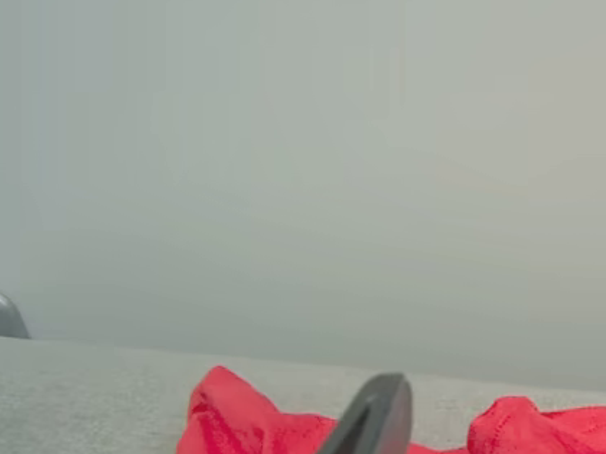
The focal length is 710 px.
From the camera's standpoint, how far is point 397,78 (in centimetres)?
56.7

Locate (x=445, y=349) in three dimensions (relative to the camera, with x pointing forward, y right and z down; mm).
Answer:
(653, 129, 114)

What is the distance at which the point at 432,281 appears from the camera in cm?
62.9

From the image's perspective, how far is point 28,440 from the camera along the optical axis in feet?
1.40

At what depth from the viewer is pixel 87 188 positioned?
77.7 cm

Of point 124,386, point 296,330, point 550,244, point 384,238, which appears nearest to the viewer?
point 124,386

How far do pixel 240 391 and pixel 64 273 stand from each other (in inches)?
20.42

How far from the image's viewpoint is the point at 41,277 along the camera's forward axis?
0.87m

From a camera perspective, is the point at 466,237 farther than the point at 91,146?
No

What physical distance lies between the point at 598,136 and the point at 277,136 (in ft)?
0.89

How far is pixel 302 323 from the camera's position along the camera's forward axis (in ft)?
2.37

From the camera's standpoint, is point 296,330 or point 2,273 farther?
point 2,273

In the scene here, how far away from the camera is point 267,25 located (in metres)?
0.60

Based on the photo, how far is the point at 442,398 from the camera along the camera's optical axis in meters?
0.41

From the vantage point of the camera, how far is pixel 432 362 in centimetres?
66.4

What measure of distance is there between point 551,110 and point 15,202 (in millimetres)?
563

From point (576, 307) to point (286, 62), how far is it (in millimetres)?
308

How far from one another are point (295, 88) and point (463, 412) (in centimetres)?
32.5

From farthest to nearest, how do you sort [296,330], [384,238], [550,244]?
[296,330]
[384,238]
[550,244]

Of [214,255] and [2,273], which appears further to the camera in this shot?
[2,273]

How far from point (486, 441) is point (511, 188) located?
0.28m

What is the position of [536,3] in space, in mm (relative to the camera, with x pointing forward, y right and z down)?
(494, 160, -158)

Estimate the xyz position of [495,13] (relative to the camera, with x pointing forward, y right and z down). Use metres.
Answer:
(0.510, 0.135, -0.153)
